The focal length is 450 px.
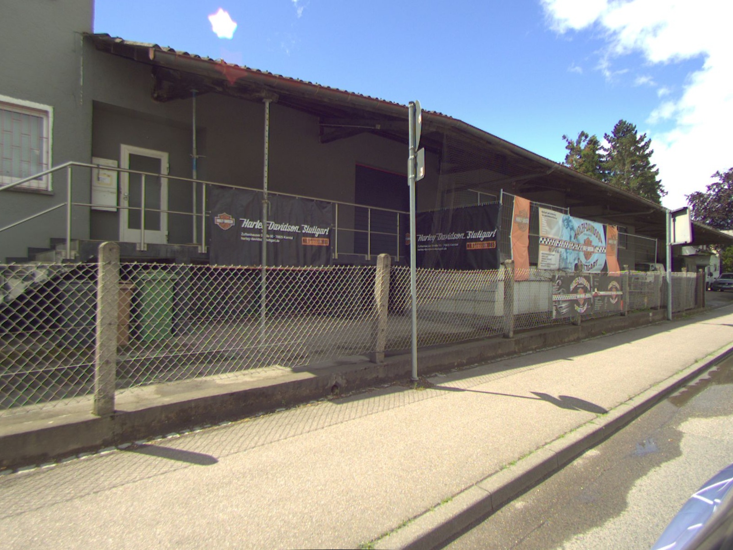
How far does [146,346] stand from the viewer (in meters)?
6.35

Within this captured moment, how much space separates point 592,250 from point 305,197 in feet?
27.5

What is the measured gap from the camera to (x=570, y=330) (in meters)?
9.31

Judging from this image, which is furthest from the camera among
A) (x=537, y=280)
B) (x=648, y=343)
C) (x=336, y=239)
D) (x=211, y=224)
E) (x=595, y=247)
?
(x=595, y=247)

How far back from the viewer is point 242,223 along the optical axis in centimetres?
804

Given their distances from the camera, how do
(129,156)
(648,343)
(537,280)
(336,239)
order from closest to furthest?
(129,156) → (648,343) → (537,280) → (336,239)

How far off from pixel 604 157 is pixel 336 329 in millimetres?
82436

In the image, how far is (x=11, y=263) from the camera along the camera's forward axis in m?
6.96

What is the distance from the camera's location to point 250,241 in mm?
8186

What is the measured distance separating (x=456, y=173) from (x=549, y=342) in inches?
328

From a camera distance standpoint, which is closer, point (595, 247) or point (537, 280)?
point (537, 280)

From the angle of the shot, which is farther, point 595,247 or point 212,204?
point 595,247

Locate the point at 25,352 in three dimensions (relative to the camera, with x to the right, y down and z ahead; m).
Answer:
(-4.49, 0.99, 5.76)

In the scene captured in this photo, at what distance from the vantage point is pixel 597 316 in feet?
40.4

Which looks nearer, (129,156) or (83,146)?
(83,146)

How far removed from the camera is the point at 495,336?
7.68 metres

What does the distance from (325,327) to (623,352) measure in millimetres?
5303

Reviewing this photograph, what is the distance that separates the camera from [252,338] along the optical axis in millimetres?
7296

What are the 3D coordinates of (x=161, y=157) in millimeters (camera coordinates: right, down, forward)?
(-4199, -2307, 9082)

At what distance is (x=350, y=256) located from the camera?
10040 mm

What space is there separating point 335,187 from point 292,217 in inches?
127

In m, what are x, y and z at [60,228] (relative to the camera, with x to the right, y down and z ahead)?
(-5.22, -0.76, 7.46)

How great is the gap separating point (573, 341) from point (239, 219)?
676 cm
